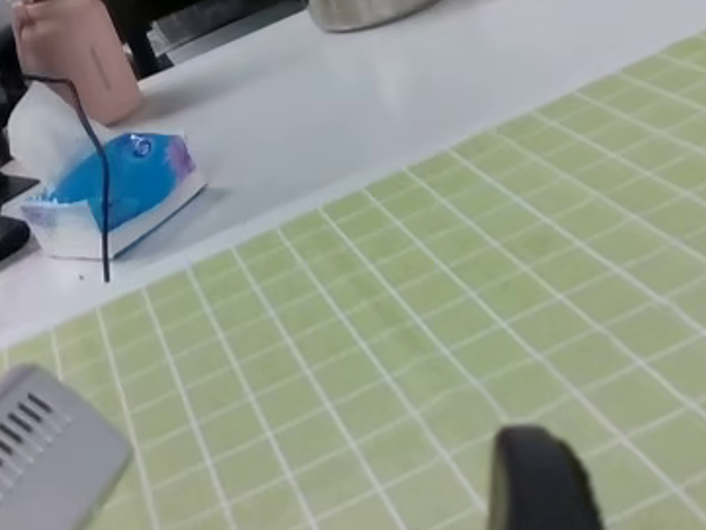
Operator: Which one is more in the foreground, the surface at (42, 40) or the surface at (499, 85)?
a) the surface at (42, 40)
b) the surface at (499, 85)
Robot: b
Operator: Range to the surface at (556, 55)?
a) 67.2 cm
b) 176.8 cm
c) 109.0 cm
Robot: c
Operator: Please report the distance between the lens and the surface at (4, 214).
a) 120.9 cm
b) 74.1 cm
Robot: a
